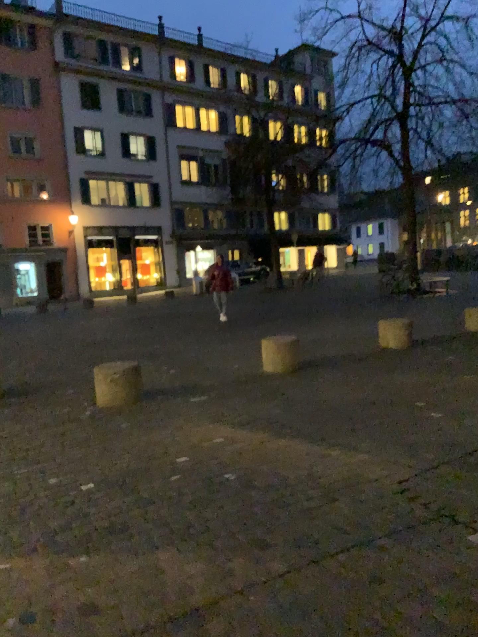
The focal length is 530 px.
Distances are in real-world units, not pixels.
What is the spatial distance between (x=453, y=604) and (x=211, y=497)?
1.45 m

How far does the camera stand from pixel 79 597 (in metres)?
2.20

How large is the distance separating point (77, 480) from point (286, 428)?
1723 millimetres

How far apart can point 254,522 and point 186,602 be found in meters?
0.70

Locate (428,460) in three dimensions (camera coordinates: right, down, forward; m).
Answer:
(1.26, 0.99, 3.51)

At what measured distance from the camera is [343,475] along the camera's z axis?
10.9ft

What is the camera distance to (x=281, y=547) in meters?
2.47

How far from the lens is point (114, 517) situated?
114 inches

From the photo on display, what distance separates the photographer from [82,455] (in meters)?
3.99

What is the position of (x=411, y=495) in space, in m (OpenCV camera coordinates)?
(0.98, 1.04, 3.00)

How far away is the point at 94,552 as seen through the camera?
2.56 meters

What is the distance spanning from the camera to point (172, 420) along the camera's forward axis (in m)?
4.75

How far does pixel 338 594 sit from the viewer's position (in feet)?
6.84

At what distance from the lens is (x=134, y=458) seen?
3834 mm

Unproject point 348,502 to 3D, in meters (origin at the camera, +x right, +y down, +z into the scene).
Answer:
(0.61, 1.06, 2.94)
